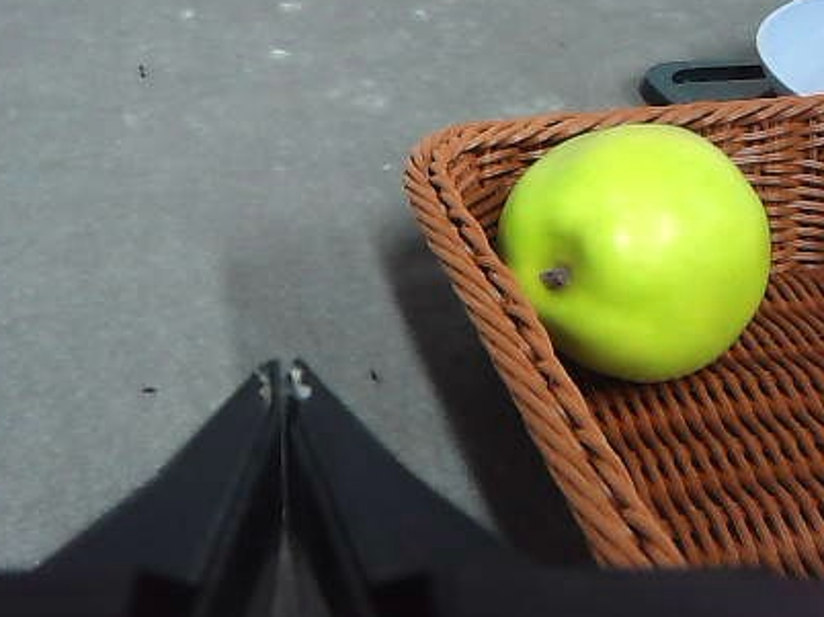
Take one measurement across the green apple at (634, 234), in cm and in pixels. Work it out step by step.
Physical span: about 7.1 cm
Edges: (577, 136), (708, 361)
Span in pixels = sqrt((708 - 577)^2 + (361 - 136)^2) = 260 px
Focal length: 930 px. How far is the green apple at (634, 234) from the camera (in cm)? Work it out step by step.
Depth = focal length * physical span / span in pixels = 930 * 7.1 / 260 = 25.4 cm
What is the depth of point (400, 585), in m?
0.07
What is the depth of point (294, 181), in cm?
40.6
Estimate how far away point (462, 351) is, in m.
0.31
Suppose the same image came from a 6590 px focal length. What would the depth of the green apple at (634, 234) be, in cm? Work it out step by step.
Depth = focal length * physical span / span in pixels = 6590 * 7.1 / 260 = 180.0 cm
